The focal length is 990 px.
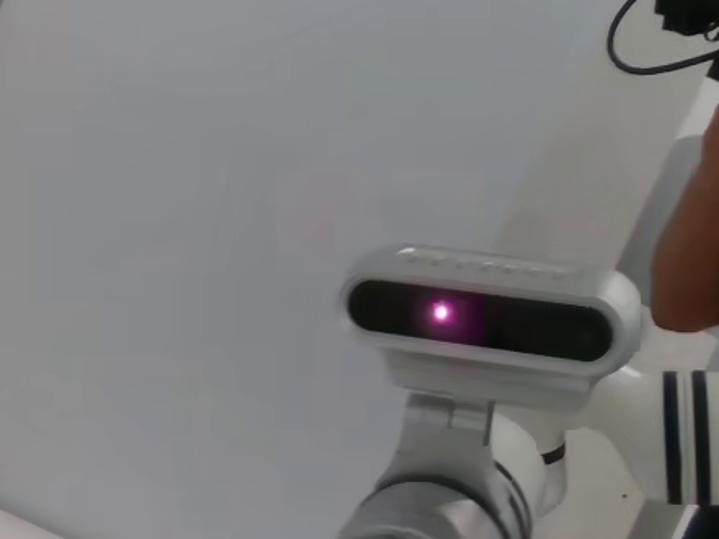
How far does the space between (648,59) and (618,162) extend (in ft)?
0.515

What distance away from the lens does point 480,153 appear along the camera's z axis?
0.677m

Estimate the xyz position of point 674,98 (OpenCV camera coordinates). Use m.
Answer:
(0.469, -0.256, 1.479)

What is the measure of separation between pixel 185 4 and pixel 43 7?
3.64 inches

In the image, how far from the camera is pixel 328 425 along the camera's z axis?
2.302 feet

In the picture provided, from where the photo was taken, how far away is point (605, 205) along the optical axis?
147.9cm

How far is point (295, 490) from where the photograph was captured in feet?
2.332

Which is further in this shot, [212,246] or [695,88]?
[695,88]

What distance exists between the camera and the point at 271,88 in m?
0.669

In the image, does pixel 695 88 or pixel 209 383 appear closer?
pixel 209 383

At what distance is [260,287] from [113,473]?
169 mm

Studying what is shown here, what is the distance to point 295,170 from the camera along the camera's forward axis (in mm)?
676

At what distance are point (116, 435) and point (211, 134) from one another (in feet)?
0.729

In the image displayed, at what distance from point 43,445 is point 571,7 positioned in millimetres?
474

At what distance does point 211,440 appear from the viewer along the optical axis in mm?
703

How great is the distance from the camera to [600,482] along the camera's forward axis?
5.318 ft

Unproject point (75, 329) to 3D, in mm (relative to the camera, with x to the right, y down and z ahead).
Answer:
(-195, 42, 690)

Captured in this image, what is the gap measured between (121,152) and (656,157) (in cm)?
101.1

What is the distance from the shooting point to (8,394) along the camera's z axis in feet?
2.289

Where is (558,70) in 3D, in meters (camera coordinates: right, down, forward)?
(0.135, -0.136, 0.673)
